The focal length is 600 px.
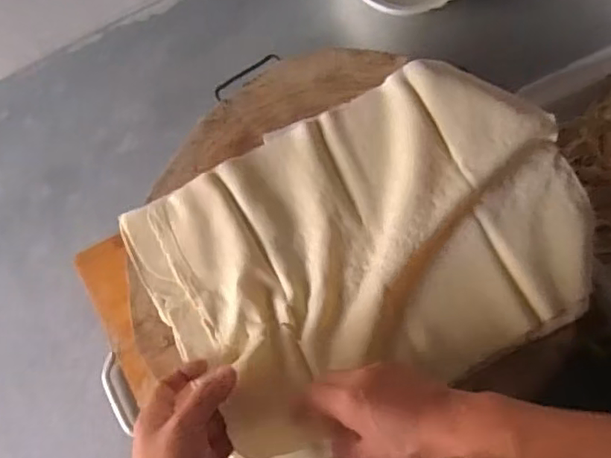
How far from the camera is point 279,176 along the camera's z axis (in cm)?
56.8

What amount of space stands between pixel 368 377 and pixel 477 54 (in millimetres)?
381

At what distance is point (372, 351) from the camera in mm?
536

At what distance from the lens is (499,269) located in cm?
54.7

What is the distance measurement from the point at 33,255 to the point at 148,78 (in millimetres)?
235

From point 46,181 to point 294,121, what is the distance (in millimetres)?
304

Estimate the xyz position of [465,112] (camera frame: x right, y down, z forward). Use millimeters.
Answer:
(152, -109, 560)

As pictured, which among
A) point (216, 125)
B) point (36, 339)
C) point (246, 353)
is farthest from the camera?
point (36, 339)

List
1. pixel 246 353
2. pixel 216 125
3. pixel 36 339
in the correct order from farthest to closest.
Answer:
pixel 36 339, pixel 216 125, pixel 246 353

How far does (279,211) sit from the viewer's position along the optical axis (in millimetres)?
564

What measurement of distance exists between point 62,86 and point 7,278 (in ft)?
0.74

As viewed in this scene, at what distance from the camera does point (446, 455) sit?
0.42 meters

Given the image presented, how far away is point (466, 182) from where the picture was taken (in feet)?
1.79

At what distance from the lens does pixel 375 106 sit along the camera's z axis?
57.8cm

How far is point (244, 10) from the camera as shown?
0.71 meters

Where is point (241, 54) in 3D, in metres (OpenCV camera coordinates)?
(-0.071, -0.197, 0.698)

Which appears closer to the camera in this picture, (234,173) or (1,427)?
(234,173)

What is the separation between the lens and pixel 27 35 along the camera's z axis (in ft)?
4.68

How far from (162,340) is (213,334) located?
0.05m

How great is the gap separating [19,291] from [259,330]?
1.000 ft

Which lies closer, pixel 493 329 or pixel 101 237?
pixel 493 329

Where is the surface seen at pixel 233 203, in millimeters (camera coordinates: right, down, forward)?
(-65, -23, 561)

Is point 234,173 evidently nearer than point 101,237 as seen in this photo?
Yes
